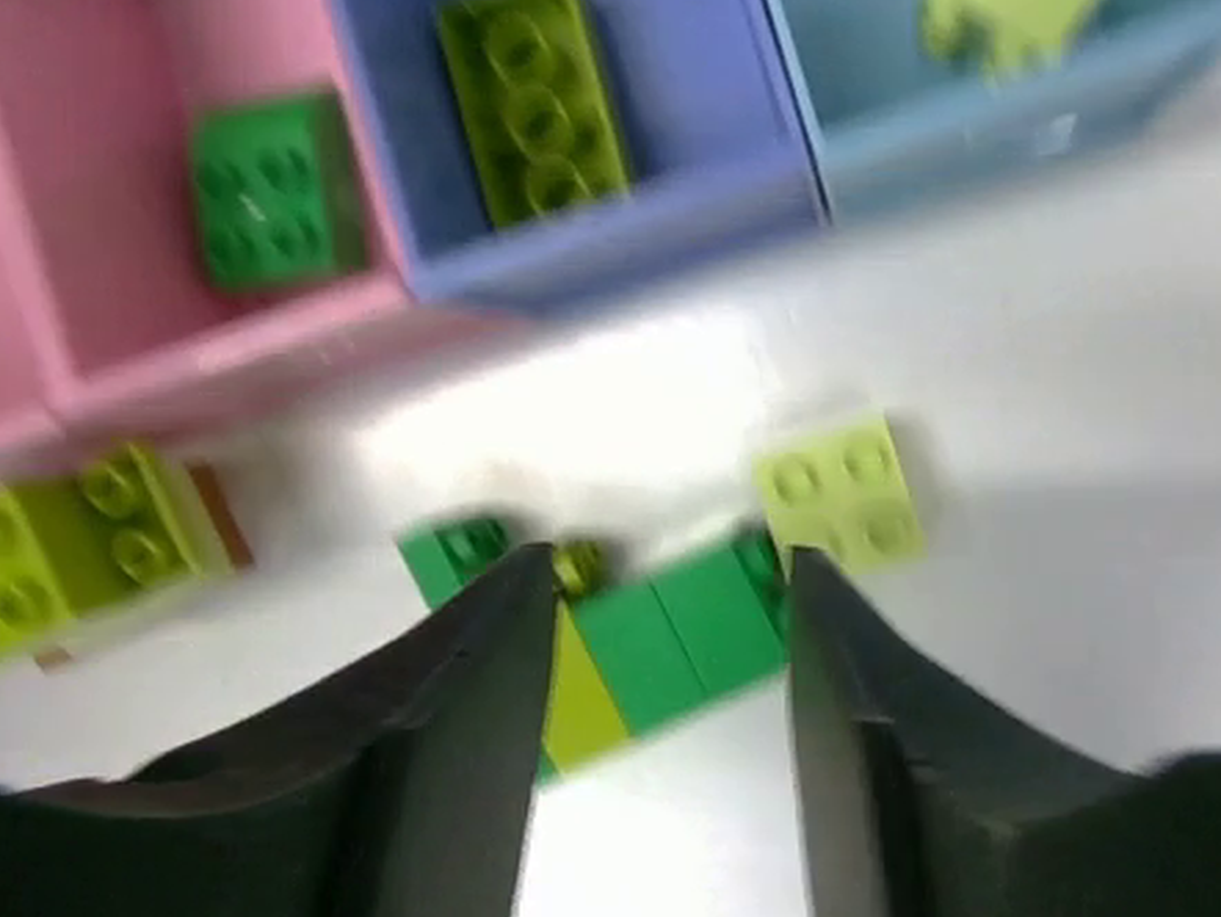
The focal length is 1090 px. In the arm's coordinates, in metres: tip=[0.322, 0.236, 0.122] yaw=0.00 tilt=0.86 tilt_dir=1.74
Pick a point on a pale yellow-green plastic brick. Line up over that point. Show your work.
Pale yellow-green plastic brick: pixel (835, 495)
Where the gripper would land: (764, 508)
Offset right in the image ≈ 0.016 m
Offset up in the image ≈ 0.003 m
Image right, in the arm's axes = (cos(yaw), sin(yaw)) = (cos(0.00), sin(0.00)) = (1.000, 0.000)
Image up, in the arm's axes = (-sin(yaw), cos(yaw)) = (0.000, 1.000)
Move = offset right × image right + offset up × image up = 0.016 × (1.000, 0.000) + 0.003 × (0.000, 1.000) = (0.016, 0.003) m
New position = tip + move = (0.322, 0.236) + (0.016, 0.003) = (0.338, 0.239) m
Length of the move = √(0.016² + 0.003²) = 0.016 m
Lined up before moving (within 0.02 m)? 0.016 < 0.02, so yes
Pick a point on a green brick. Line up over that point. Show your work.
Green brick: pixel (277, 178)
Where the gripper would land: (764, 508)
Offset right in the image ≈ -0.112 m
Offset up in the image ≈ 0.075 m
Image right, in the arm's axes = (cos(yaw), sin(yaw)) = (cos(0.00), sin(0.00)) = (1.000, 0.000)
Image up, in the arm's axes = (-sin(yaw), cos(yaw)) = (0.000, 1.000)
Move = offset right × image right + offset up × image up = -0.112 × (1.000, 0.000) + 0.075 × (0.000, 1.000) = (-0.112, 0.075) m
New position = tip + move = (0.322, 0.236) + (-0.112, 0.075) = (0.210, 0.311) m
Length of the move = √((-0.112)² + 0.075²) = 0.135 m
Lined up before moving (within 0.02 m)? 0.135 ≥ 0.02, so no
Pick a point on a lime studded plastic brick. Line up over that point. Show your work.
Lime studded plastic brick: pixel (523, 56)
Where the gripper would land: (764, 508)
Offset right in the image ≈ -0.054 m
Offset up in the image ≈ 0.101 m
Image right, in the arm's axes = (cos(yaw), sin(yaw)) = (cos(0.00), sin(0.00)) = (1.000, 0.000)
Image up, in the arm's axes = (-sin(yaw), cos(yaw)) = (0.000, 1.000)
Move = offset right × image right + offset up × image up = -0.054 × (1.000, 0.000) + 0.101 × (0.000, 1.000) = (-0.054, 0.101) m
New position = tip + move = (0.322, 0.236) + (-0.054, 0.101) = (0.268, 0.337) m
Length of the move = √((-0.054)² + 0.101²) = 0.115 m
Lined up before moving (within 0.02 m)? 0.115 ≥ 0.02, so no
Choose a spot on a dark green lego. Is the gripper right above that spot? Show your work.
Dark green lego: pixel (448, 553)
Where the gripper would land: (764, 508)
Offset right in the image ≈ -0.068 m
Offset up in the image ≈ -0.010 m
Image right, in the arm's axes = (cos(yaw), sin(yaw)) = (cos(0.00), sin(0.00)) = (1.000, 0.000)
Image up, in the arm's axes = (-sin(yaw), cos(yaw)) = (0.000, 1.000)
Move = offset right × image right + offset up × image up = -0.068 × (1.000, 0.000) + (-0.010) × (0.000, 1.000) = (-0.068, -0.010) m
New position = tip + move = (0.322, 0.236) + (-0.068, -0.010) = (0.254, 0.226) m
Length of the move = √((-0.068)² + (-0.010)²) = 0.069 m
Lined up (within 0.02 m)? 0.069 ≥ 0.02, so no
